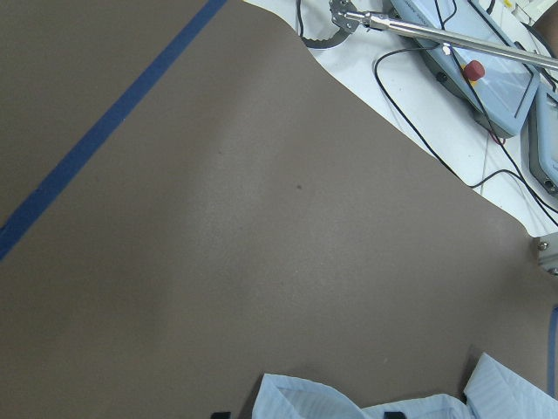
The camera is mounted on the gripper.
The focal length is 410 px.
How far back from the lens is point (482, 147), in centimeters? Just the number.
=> 62.3
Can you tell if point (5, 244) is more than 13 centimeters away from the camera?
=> yes
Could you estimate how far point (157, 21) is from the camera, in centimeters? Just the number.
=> 27.4
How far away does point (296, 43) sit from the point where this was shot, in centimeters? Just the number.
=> 33.4
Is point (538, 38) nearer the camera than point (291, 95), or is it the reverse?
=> point (291, 95)
